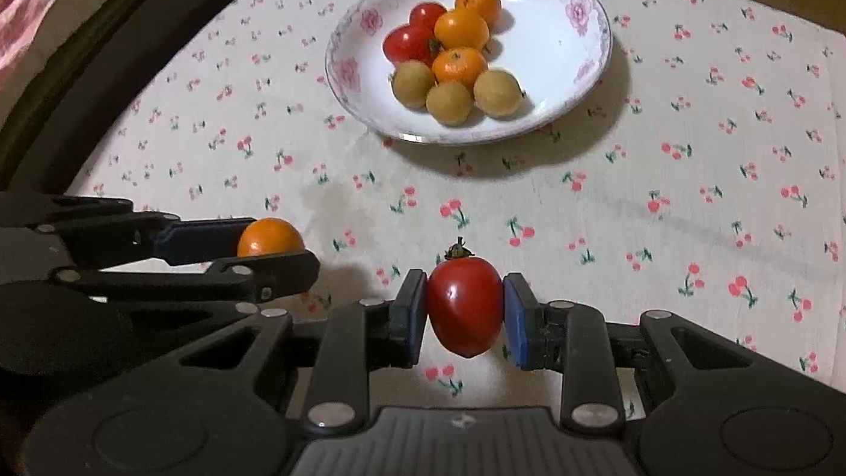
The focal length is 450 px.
between the plate and the tomato at (466, 293) which is further from camera

plate

Straight-line distance, the orange at (266, 236) to the tomato at (466, 293)? [millimeters] Roughly is fine.

100

Need depth of the cherry-print cloth from the camera. [millimeters] Roughly is fine.

230

What's the distance from my viewpoint to the orange at (266, 236)? [millimeters] Roughly is fine.

184

What's the grasp width for the tomato at (466, 293)? [millimeters] Roughly is fine.

29

